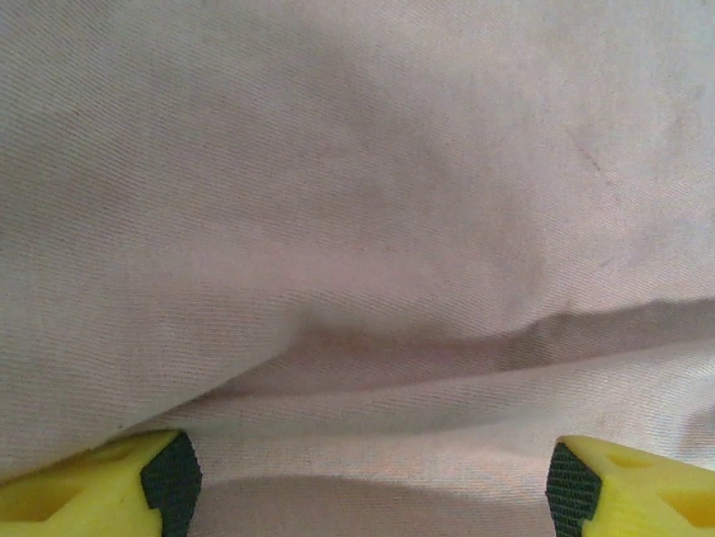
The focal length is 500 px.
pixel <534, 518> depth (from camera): 12 cm.
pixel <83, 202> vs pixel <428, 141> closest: Pixel <83, 202>.
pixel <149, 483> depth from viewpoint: 8 cm.
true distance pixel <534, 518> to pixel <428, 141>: 10 cm.
